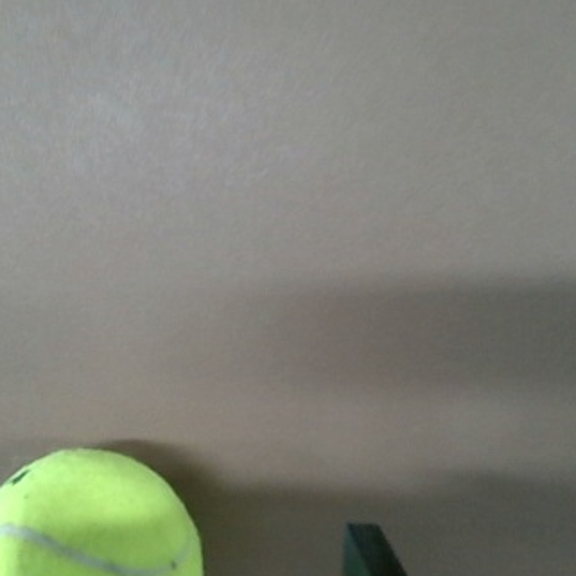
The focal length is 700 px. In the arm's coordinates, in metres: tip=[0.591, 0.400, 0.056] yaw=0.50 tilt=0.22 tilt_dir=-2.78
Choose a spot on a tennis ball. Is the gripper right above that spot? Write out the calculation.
Tennis ball: pixel (81, 562)
Spot straight below the gripper: (166, 505)
Gap right in the picture ≈ -0.015 m
Gap up in the picture ≈ -0.007 m
Picture right, in the arm's axes = (cos(yaw), sin(yaw)) = (cos(0.50), sin(0.50)) = (0.878, 0.479)
Picture up, in the arm's axes = (-sin(yaw), cos(yaw)) = (-0.479, 0.878)
Move = gap right * picture right + gap up * picture up = -0.015 * (0.878, 0.479) + (-0.007) * (-0.479, 0.878) = (-0.010, -0.013) m
Goal = tip + move = (0.591, 0.400) + (-0.010, -0.013) = (0.581, 0.387) m
Distance to move = sqrt((-0.010)^2 + (-0.013)^2) = 0.016 m
Lined up (within 0.02 m)? 0.016 < 0.02, so yes
